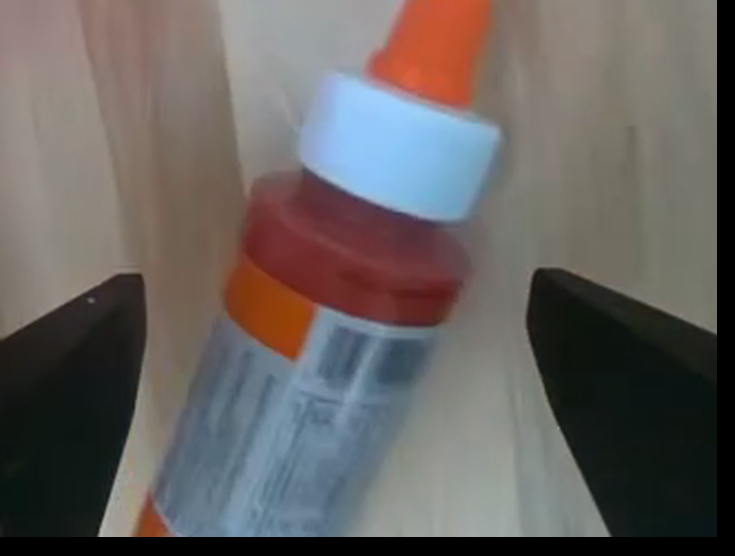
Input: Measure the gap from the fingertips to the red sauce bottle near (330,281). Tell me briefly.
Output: 0.6 inches from the fingertips.
